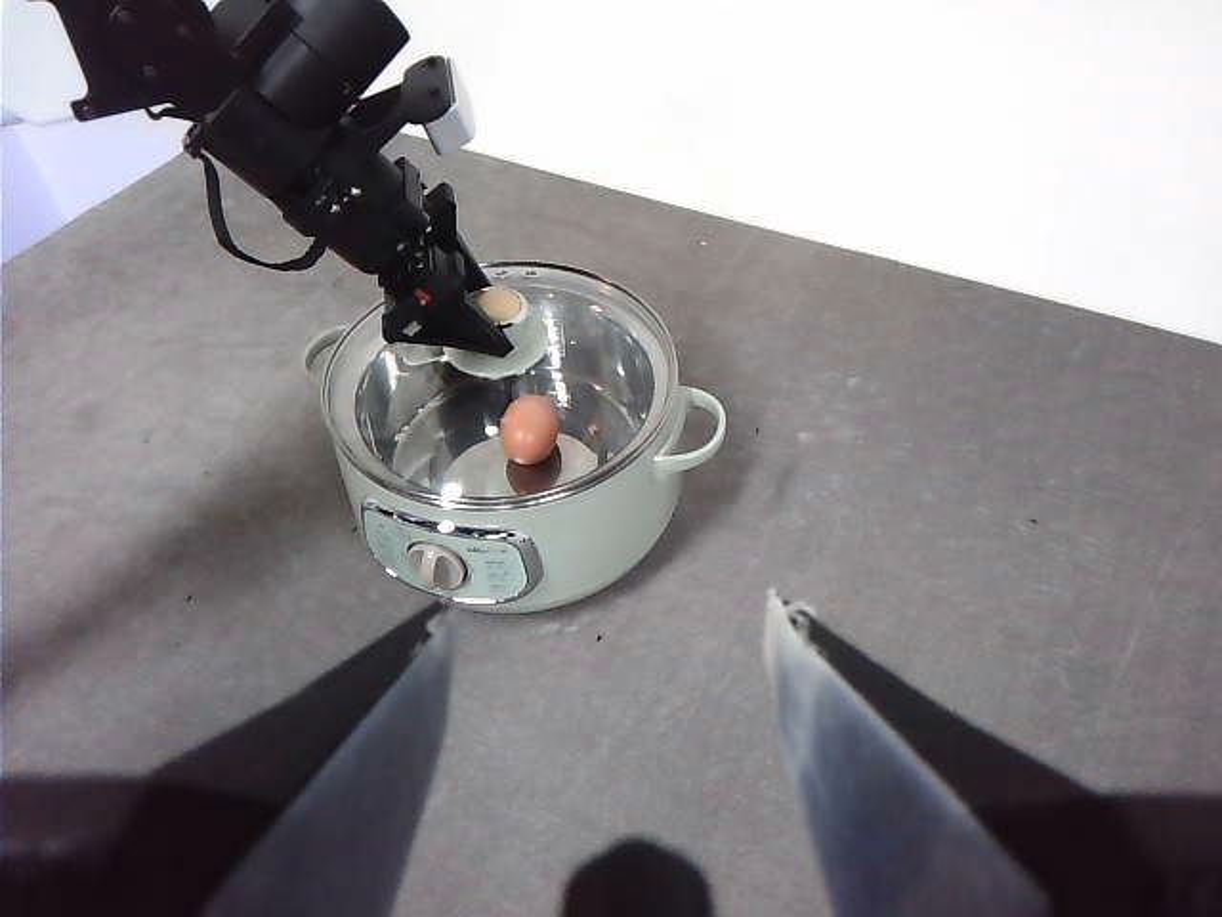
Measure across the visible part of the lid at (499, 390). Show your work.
Real size ≈ 23.3 cm
Opposite edges: (343, 448), (665, 329)
Size in pixels = √((665 − 343)² + (448 − 329)²) = 343 px
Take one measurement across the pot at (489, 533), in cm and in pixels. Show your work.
Real size ≈ 22.7 cm
Opposite edges: (350, 499), (676, 380)
Size in pixels = √((676 − 350)² + (499 − 380)²) = 347 px
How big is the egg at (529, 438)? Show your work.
Real size ≈ 5.1 cm
Opposite edges: (529, 394), (529, 463)
Size in pixels = 463 − 394 = 69 px
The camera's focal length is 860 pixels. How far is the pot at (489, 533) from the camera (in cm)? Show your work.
Depth = focal length × real size / size in pixels = 860 × 22.7 / 347 = 56.3 cm
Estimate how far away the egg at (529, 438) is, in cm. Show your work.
Depth = focal length × real size / size in pixels = 860 × 5.1 / 69 = 63.6 cm
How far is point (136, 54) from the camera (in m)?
0.371
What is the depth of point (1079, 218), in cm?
77.3
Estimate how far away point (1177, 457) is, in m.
0.693
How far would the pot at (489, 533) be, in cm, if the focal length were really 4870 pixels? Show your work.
Depth = focal length × real size / size in pixels = 4870 × 22.7 / 347 = 318.6 cm
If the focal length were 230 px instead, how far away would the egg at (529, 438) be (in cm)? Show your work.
Depth = focal length × real size / size in pixels = 230 × 5.1 / 69 = 17.0 cm
